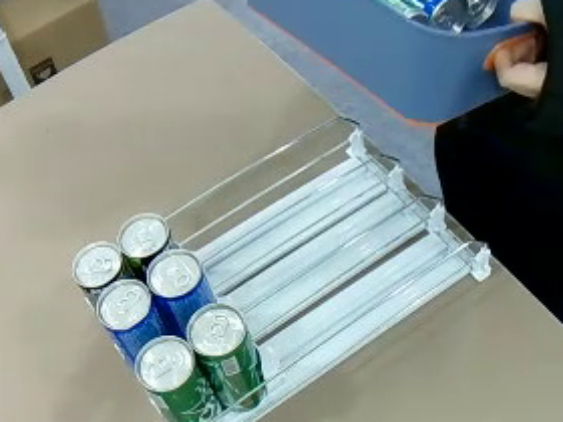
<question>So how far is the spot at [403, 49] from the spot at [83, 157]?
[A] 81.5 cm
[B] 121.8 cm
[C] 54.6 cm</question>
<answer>C</answer>
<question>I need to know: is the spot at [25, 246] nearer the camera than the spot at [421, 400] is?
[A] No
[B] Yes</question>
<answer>A</answer>
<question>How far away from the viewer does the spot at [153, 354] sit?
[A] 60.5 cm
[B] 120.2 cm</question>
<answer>A</answer>
